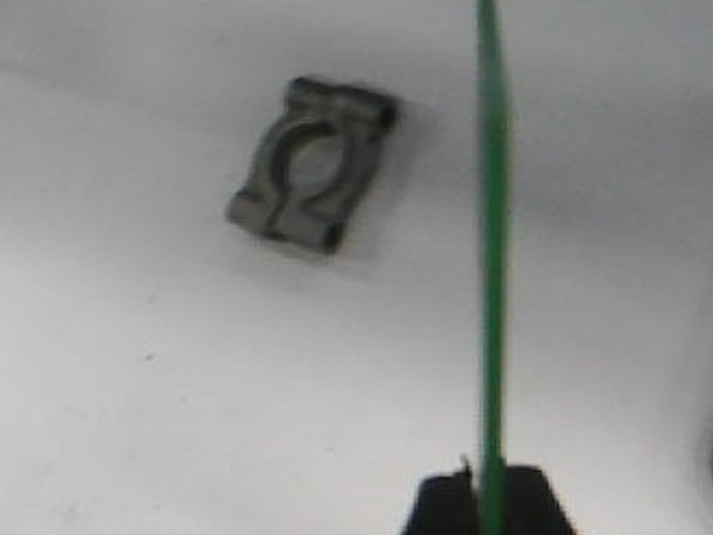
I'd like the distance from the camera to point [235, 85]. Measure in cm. About 37.6 cm.
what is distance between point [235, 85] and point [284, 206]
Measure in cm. About 6.1 cm.
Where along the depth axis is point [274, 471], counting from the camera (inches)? About 13.0 in.
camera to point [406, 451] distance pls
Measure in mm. About 310 mm.
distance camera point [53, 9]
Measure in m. About 0.431 m.
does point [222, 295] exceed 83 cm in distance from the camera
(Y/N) N.
